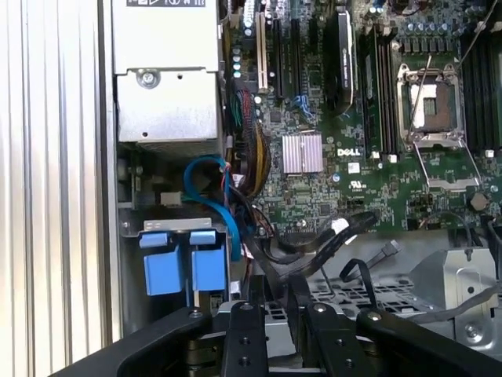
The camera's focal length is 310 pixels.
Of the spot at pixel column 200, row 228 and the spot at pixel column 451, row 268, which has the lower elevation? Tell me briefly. It's the spot at pixel column 451, row 268.
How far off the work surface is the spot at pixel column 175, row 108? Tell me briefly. It's 16 centimeters up.
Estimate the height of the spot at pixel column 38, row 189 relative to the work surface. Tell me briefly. It's 0 centimeters up.
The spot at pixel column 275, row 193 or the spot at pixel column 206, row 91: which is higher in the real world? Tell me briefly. It's the spot at pixel column 206, row 91.
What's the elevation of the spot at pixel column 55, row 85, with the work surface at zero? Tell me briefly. It's 0 centimeters up.
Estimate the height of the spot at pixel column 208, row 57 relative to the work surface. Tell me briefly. It's 16 centimeters up.
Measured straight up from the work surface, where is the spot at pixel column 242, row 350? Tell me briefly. It's 27 centimeters up.
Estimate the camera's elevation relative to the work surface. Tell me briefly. It's 36 centimeters up.
